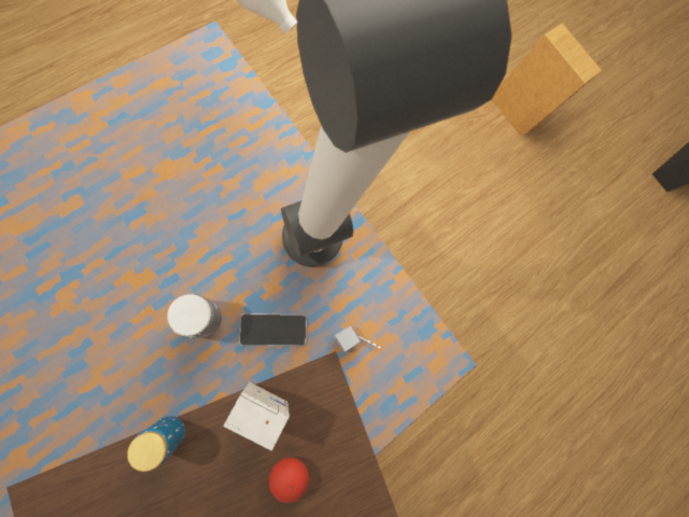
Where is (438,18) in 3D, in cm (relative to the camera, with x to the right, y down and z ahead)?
(5.9, -15.0, 24.8)

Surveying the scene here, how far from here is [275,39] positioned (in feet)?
6.76

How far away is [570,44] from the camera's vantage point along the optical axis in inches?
68.62

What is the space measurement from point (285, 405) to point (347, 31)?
28.87 inches

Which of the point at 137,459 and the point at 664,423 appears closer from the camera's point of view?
the point at 137,459

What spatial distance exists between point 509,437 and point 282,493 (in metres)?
1.45

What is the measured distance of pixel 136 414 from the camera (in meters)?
0.82

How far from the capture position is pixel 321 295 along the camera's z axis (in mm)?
933

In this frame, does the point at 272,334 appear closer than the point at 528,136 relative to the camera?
Yes

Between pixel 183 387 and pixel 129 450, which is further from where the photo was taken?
pixel 183 387

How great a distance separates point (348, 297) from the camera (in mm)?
942

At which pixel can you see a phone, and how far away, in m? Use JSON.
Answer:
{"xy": [272, 330], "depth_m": 0.892}

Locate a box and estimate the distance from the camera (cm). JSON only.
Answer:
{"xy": [258, 416], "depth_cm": 70.0}

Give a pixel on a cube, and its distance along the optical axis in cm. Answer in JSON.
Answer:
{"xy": [347, 338], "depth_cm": 88.2}

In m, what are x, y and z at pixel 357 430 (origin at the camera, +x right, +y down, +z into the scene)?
(0.030, 0.385, 0.885)

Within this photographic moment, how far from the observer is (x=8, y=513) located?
757 millimetres

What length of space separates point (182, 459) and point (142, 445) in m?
0.16

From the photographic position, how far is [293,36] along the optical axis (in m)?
2.08

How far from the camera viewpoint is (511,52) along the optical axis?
2.29 m

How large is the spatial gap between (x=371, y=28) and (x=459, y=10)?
0.06 metres

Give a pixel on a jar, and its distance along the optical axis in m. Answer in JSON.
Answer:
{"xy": [156, 444], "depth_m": 0.690}
